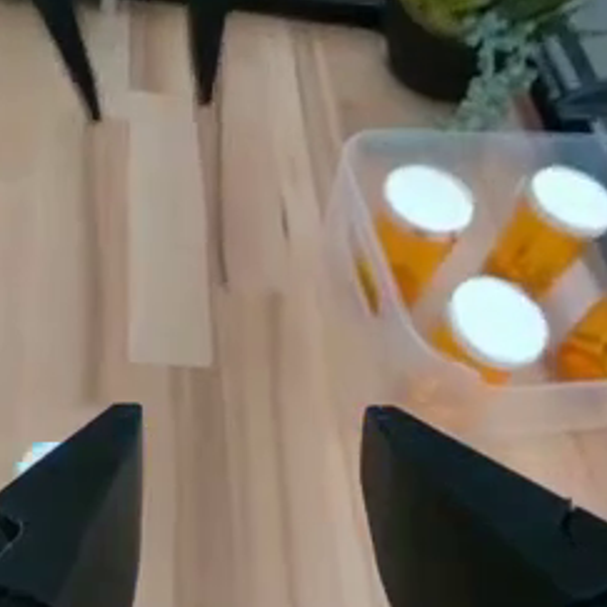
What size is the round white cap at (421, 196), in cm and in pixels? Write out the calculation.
Real size ≈ 4.6 cm
Opposite edges: (386, 185), (473, 214)
Size in the image = √((473 − 386)² + (214 − 185)²) = 92 px
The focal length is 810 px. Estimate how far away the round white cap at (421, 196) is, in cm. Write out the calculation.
Distance from the camera = focal length × real size ÷ size in the image = 810 × 4.6 ÷ 92 = 40.5 cm
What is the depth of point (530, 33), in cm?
51.8
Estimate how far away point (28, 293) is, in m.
0.407
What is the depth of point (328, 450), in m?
0.382
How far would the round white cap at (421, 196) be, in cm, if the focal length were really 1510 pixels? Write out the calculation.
Distance from the camera = focal length × real size ÷ size in the image = 1510 × 4.6 ÷ 92 = 75.5 cm
